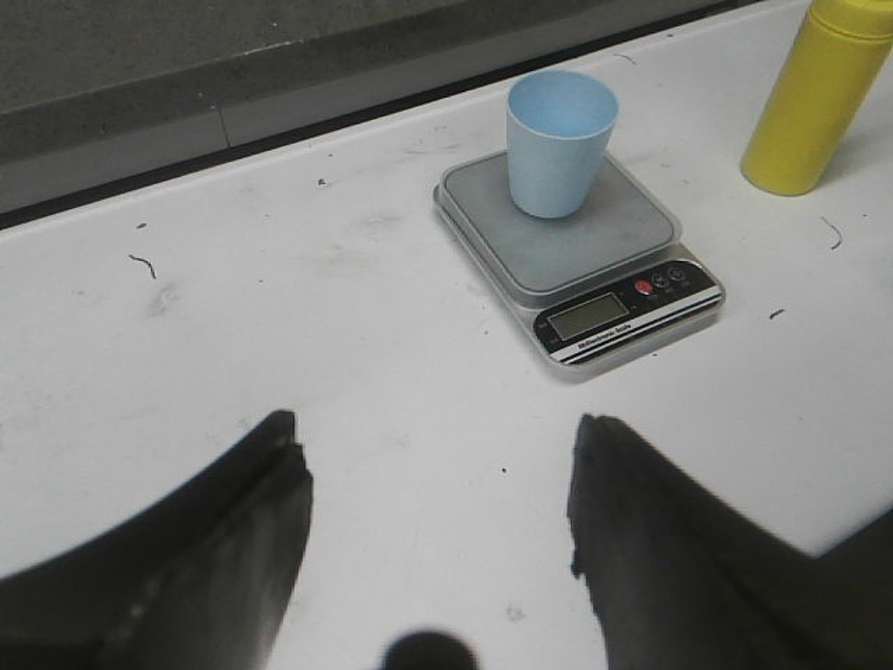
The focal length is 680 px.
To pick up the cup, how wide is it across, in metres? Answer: 0.068
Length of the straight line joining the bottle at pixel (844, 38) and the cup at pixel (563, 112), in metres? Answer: 0.196
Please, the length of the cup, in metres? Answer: 0.100
